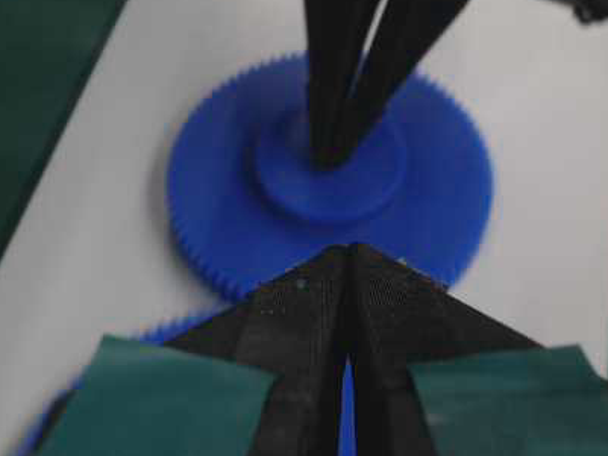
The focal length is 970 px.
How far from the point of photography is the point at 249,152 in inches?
14.47

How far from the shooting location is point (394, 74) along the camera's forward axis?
0.932 ft

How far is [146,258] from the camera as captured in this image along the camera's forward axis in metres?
0.35

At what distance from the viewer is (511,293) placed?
34.4 cm

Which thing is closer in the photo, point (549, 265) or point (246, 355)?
point (246, 355)

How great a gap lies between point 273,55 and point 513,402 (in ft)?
1.11

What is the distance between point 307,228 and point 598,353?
0.11m

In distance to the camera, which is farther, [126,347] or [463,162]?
[463,162]

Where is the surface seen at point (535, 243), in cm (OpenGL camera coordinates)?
(8.6, -0.6, -35.7)

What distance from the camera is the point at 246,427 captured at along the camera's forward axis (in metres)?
0.08

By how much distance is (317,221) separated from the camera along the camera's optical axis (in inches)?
13.47

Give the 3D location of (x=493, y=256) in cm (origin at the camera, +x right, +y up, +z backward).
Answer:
(6.9, -1.1, -35.2)

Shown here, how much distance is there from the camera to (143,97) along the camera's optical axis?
15.68 inches

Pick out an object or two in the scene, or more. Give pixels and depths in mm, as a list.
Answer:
- small gear [455,184]: 359 mm

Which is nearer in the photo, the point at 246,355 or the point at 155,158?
the point at 246,355

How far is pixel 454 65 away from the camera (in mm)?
405

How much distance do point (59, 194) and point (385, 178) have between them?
126 millimetres
